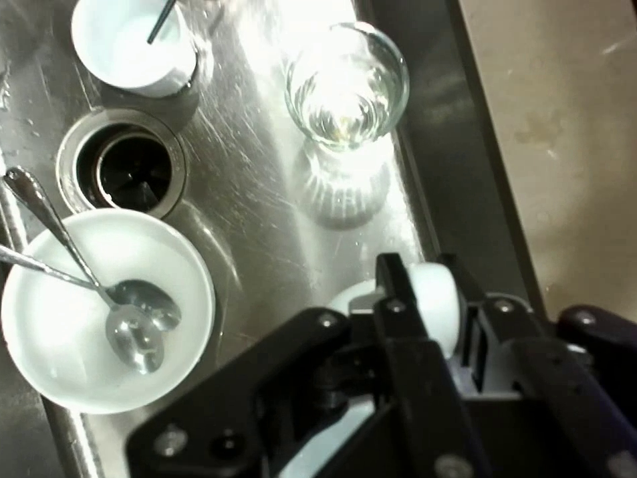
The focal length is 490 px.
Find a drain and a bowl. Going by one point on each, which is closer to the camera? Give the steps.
Drain: pixel (119, 166), depth ≈ 47.8 cm
Bowl: pixel (132, 246), depth ≈ 41.7 cm
Comparison: 41.7 < 47.8
Closer to the camera: bowl
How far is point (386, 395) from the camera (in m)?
0.100
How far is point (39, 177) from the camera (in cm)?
45.8
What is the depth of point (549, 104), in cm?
27.8
